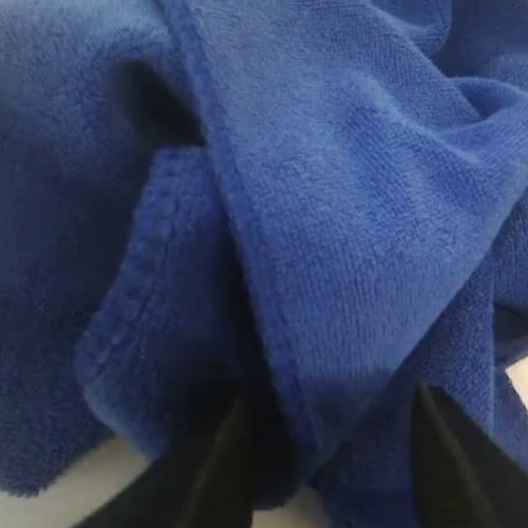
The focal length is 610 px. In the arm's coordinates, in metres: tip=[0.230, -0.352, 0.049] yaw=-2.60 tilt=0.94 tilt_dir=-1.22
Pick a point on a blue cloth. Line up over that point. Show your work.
Blue cloth: at (318, 204)
Spot straight below the gripper: (331, 430)
Offset right in the picture ≈ -0.010 m
Offset up in the picture ≈ 0.033 m
Picture right, in the arm's axes = (cos(yaw), sin(yaw)) = (cos(-2.60), sin(-2.60)) = (-0.857, -0.516)
Picture up, in the arm's axes = (-sin(yaw), cos(yaw)) = (0.516, -0.857)
Move = offset right · picture right + offset up · picture up = -0.010 · (-0.857, -0.516) + 0.033 · (0.516, -0.857) = (0.026, -0.023) m
Target = tip + move = (0.230, -0.352) + (0.026, -0.023) = (0.256, -0.375) m
Length of the move = √(0.026² + (-0.023)²) = 0.035 m
Lined up before the move (within 0.02 m)? 0.035 ≥ 0.02, so no
